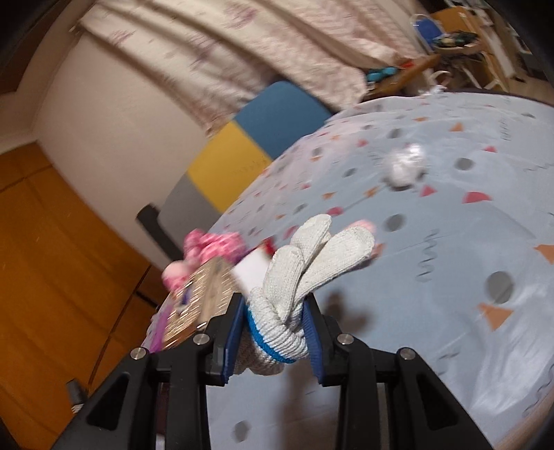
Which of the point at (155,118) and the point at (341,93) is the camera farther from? point at (155,118)
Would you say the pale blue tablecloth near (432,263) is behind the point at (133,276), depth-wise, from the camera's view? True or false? false
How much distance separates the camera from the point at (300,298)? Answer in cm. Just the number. 10.9
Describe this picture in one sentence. A black gripper holds a whitish knitted glove or similar fabric item with a blue band above a pale patterned sheet on what looks like a bed.
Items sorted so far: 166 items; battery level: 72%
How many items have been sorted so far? So far, 166 items have been sorted.
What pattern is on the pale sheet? It has scattered grey dots, orange and red shapes, and grey squiggles.
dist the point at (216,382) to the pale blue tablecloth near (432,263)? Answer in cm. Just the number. 21.5
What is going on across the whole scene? The view is tilted and shows a pale bluish sheet spread over a broad surface, with a black gripper holding a light fabric item in front. Pink and brown objects sit on the left near a wooden panel, and a small white crumpled item lies farther back. Light curtains hang behind, and there is clutter in the top right corner.
